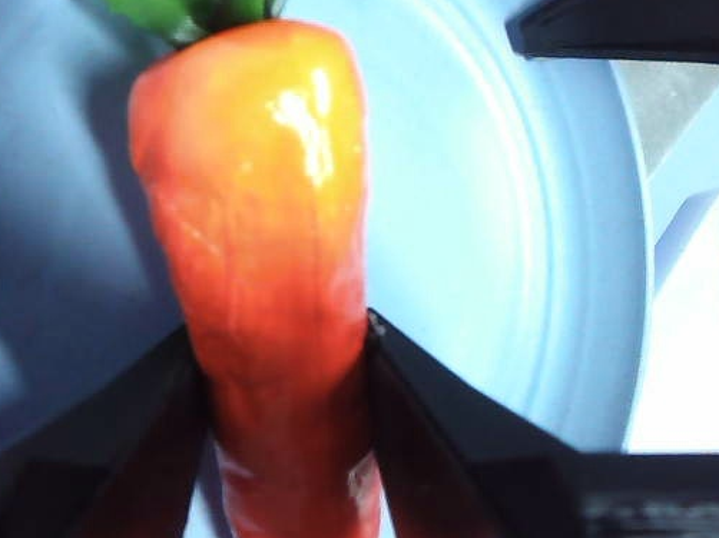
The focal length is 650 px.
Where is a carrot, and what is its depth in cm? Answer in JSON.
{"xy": [255, 213], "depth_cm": 9.3}
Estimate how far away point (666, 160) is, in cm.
36.2
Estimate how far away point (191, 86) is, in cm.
9.1
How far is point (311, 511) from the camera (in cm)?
11.6
